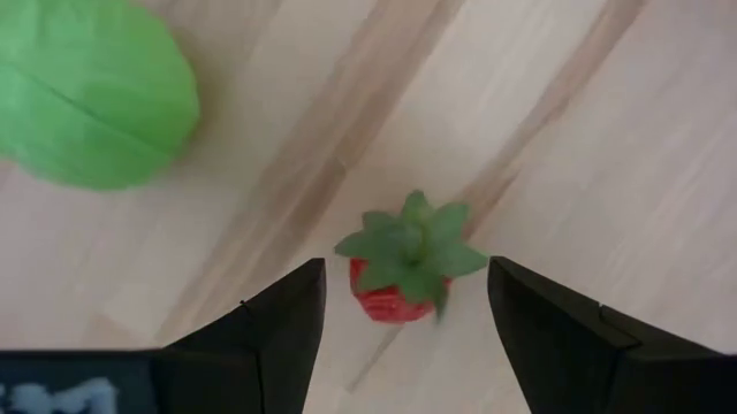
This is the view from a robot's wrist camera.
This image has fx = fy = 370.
Getting the fingertips onto the small red strawberry near (396, 276) requires moving 0.1 in to the left, 0.3 in down and 0.5 in forward.
